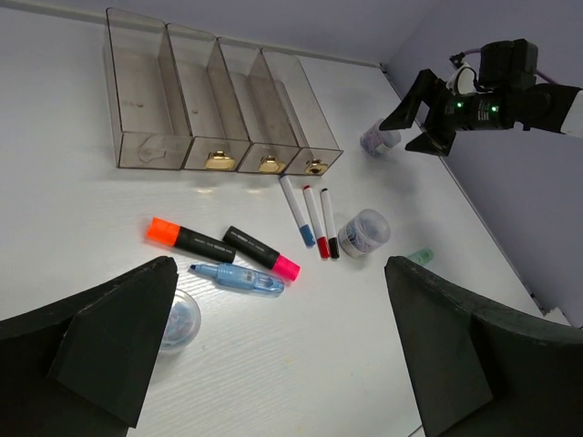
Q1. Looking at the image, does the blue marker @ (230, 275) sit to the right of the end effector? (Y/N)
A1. N

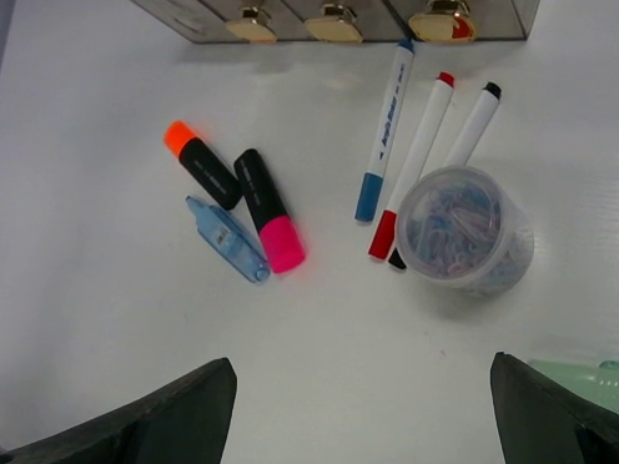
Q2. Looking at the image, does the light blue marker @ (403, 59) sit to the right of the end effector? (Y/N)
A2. Y

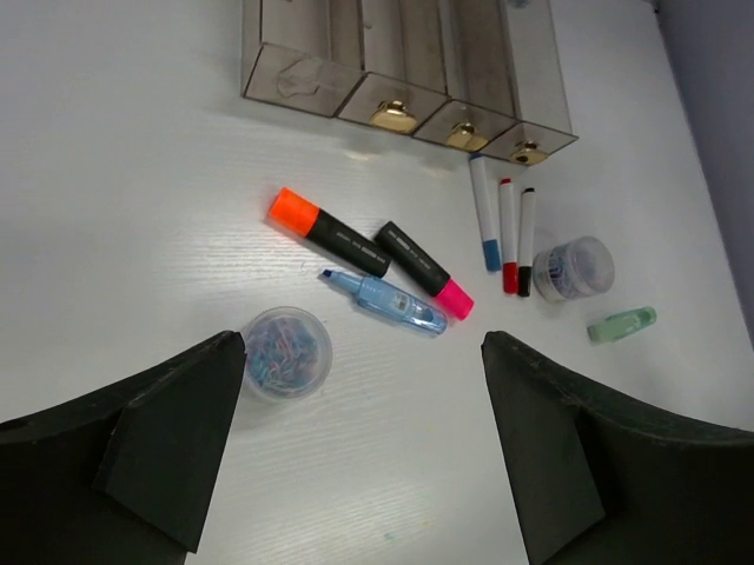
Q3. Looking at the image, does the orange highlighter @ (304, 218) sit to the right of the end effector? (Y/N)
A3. N

